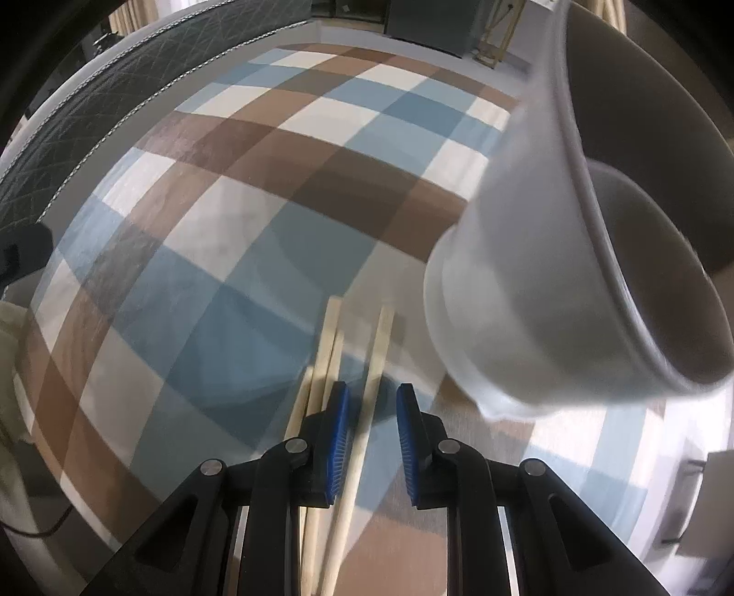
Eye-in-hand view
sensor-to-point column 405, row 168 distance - 6.8 in
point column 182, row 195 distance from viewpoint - 5.9 in
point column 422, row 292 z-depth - 5.7 in
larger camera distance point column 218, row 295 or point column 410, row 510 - point column 218, row 295
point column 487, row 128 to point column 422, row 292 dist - 7.7 in
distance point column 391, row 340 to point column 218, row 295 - 3.7 in
